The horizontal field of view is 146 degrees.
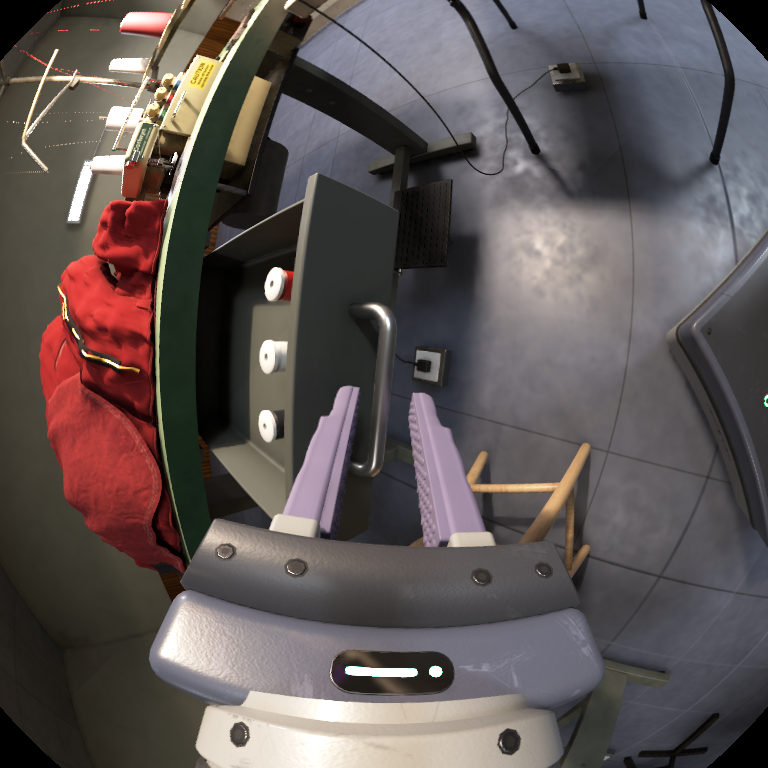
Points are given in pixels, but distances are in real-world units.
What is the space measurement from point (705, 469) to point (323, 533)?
34.27 inches

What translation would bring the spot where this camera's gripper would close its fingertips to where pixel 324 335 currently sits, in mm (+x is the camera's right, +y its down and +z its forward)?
(-35, -39, 4)

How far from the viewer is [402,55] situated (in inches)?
33.28

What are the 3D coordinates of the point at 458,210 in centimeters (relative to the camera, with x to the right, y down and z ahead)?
(23.2, -54.0, 81.5)

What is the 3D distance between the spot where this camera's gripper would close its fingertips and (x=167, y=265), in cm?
28.6

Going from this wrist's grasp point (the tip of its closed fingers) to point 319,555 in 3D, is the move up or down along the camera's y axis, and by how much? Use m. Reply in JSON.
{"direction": "down", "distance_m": 0.024}

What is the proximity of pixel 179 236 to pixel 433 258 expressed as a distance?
0.613 meters

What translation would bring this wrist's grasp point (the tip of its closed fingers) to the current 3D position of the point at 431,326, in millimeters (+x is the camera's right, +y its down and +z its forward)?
(147, -190, 754)

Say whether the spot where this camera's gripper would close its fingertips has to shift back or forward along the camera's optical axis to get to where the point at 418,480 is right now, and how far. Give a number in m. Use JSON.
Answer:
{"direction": "back", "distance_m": 0.055}

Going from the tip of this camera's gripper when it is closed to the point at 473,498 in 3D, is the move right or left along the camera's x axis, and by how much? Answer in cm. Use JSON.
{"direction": "right", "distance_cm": 2.8}

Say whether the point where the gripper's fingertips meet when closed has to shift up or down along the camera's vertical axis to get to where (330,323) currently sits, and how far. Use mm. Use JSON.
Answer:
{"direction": "up", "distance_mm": 46}

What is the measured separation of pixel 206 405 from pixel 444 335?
2.242ft

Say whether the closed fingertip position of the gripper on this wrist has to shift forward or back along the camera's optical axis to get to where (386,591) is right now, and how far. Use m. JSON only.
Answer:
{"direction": "back", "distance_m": 0.121}

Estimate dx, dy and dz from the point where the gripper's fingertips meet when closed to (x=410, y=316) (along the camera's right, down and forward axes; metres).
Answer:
(0.086, -0.232, 0.804)

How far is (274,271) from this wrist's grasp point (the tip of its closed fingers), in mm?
144

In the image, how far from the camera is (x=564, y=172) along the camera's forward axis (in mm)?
580

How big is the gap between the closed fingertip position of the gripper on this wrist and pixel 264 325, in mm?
221

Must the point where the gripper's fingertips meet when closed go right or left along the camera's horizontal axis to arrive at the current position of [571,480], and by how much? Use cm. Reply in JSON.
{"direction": "right", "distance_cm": 38.0}

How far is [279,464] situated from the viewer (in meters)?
0.320

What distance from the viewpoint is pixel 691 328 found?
29.3 centimetres
